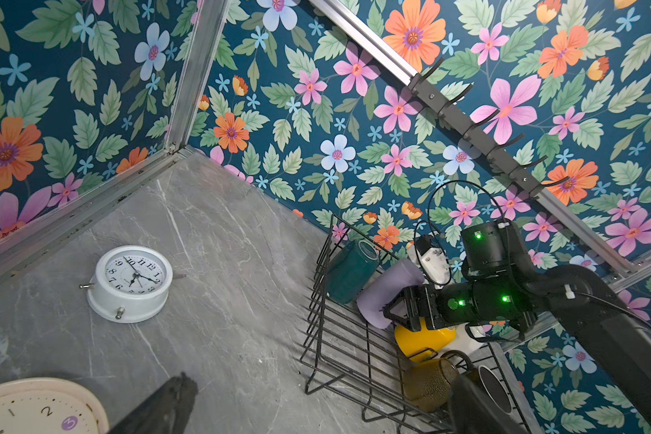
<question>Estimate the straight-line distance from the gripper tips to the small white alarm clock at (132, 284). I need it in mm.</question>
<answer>326</answer>
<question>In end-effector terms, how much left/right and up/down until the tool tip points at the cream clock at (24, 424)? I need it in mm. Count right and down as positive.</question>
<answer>(-239, +134)</answer>
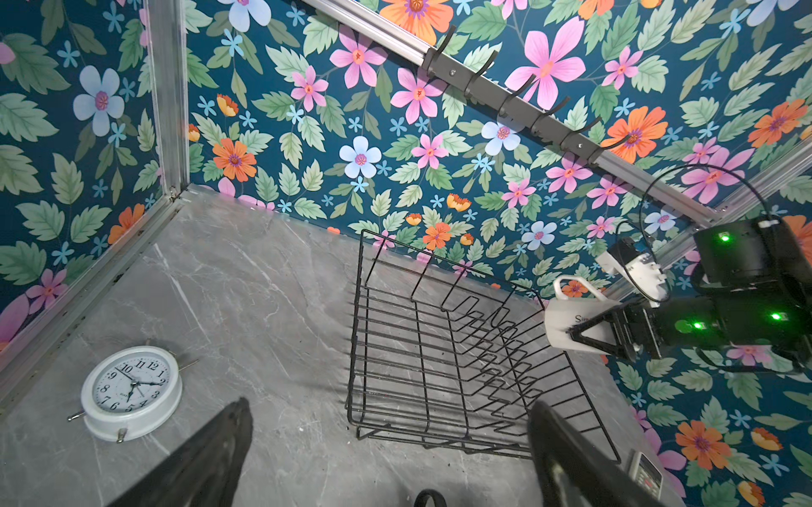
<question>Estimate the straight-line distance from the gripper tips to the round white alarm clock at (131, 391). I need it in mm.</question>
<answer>370</answer>
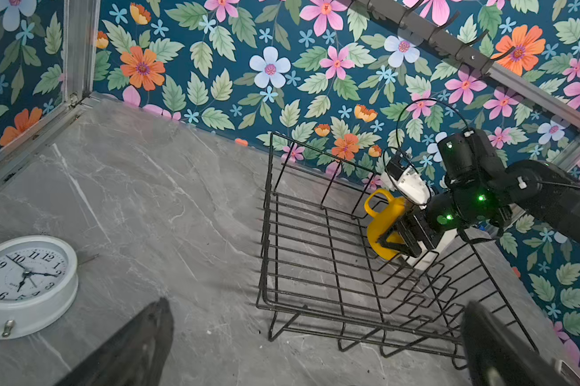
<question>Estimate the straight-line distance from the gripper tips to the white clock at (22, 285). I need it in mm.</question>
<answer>363</answer>
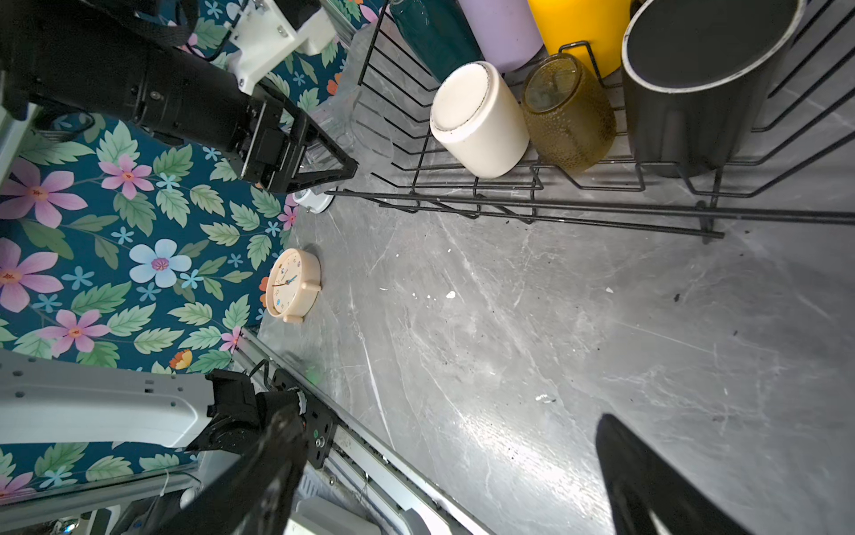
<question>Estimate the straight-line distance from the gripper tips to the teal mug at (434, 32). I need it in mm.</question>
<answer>412</answer>
